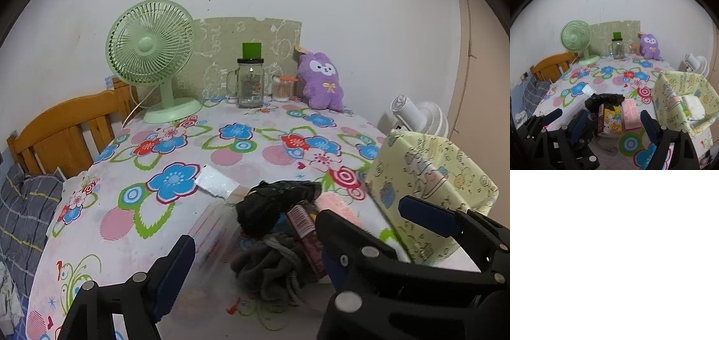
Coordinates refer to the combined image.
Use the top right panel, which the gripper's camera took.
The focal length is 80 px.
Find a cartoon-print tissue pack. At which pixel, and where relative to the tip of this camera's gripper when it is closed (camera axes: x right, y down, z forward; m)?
[613, 121], offset (-0.002, 0.029, 0.026)

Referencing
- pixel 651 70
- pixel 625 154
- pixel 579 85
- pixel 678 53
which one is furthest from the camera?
pixel 678 53

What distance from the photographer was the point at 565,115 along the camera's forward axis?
0.216 meters

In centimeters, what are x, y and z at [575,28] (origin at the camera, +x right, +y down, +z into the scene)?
(-21.5, -33.9, 31.3)

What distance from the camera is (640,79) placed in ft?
1.027

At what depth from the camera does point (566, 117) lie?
0.209 meters

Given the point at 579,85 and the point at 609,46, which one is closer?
the point at 579,85

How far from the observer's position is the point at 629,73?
35.7 cm

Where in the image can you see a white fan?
(695,64)

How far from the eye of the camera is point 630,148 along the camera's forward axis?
13.5 centimetres

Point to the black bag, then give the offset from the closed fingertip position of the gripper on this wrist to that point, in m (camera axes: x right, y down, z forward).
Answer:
(604, 102), offset (-0.025, -0.006, 0.066)

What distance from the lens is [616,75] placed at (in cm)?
35.8

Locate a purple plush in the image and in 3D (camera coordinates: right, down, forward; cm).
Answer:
(650, 45), at (24.4, -29.0, 43.8)

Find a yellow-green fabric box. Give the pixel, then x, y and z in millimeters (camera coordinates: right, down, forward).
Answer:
(673, 91), at (102, 3, 110)

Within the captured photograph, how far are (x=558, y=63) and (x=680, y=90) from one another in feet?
3.154

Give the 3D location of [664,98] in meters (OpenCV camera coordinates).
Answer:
(0.100, 0.017, 0.138)

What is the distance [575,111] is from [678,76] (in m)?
0.297

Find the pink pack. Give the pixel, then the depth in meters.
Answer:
(630,113), 0.192 meters

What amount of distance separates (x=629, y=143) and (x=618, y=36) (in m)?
0.529

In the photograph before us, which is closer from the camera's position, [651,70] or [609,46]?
[651,70]

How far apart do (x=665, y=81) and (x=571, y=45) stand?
498 millimetres

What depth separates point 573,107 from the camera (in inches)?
9.39

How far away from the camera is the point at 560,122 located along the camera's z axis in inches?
7.75
